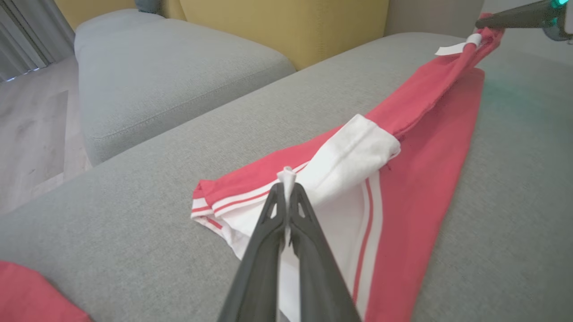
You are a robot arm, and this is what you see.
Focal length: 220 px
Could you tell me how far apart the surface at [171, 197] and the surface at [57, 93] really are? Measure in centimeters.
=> Close to 227.3 centimeters.
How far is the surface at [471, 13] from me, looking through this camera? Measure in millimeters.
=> Roughly 621 millimeters.
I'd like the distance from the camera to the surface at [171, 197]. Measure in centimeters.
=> I'd estimate 23.0 centimeters.
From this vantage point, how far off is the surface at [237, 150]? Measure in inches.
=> Estimated at 10.6 inches.
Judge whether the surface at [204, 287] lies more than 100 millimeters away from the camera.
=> yes
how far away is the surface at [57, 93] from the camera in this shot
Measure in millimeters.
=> Roughly 1618 millimeters.
